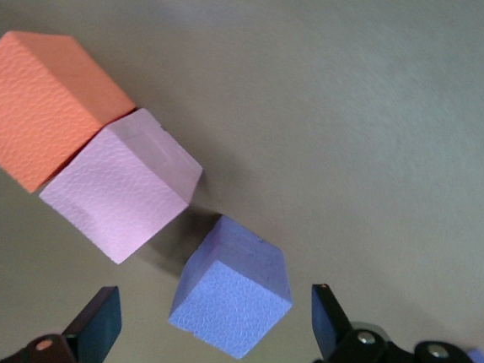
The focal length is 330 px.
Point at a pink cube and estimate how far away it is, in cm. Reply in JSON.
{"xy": [122, 190], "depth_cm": 17.4}
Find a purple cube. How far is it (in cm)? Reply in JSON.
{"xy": [232, 291], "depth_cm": 19.8}
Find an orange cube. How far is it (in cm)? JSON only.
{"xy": [38, 105], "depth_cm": 16.1}
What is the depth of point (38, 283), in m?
0.273
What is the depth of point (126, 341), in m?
0.292
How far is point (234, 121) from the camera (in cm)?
22.4
